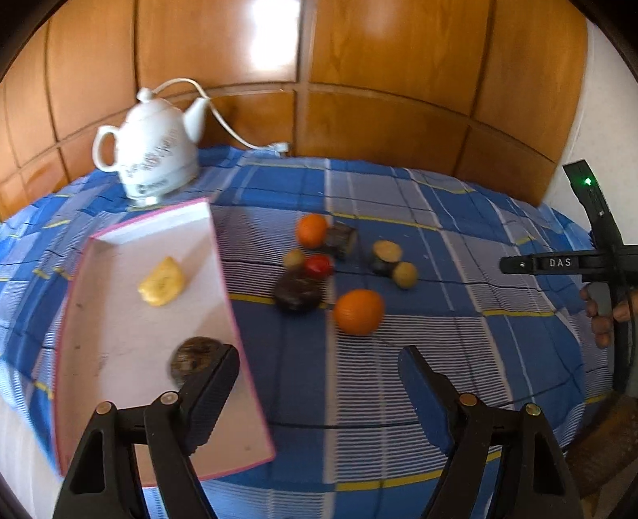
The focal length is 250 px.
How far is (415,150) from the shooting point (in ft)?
1.617

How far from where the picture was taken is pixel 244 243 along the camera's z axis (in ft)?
0.894

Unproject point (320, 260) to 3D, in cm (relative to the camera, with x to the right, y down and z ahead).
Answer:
(0.1, 0.1, 23.7)

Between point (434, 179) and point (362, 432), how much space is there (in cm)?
50.6

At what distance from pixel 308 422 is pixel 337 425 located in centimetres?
2.1

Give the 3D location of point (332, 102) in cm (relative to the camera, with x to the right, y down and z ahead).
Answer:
(2.6, -31.9, 43.1)

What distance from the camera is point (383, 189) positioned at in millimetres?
409

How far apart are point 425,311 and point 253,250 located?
0.631 feet

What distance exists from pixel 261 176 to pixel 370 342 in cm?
32.3

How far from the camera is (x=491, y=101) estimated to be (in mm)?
379

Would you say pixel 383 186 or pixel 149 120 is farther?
pixel 383 186

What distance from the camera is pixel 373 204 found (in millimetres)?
368

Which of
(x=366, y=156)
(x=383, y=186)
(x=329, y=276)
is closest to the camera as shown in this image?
(x=329, y=276)

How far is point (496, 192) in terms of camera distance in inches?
21.29

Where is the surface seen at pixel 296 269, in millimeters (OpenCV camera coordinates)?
(-22, 9, 237)

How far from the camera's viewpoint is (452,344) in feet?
0.663

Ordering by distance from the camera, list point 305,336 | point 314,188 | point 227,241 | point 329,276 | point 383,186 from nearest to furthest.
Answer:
1. point 305,336
2. point 329,276
3. point 227,241
4. point 314,188
5. point 383,186

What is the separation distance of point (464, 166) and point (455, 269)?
380mm

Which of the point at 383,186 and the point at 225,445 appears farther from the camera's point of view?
the point at 383,186

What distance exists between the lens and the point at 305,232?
261mm

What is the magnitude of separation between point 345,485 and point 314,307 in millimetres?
143

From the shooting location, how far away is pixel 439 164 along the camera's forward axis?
1.677 feet

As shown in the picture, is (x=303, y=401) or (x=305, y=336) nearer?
(x=303, y=401)
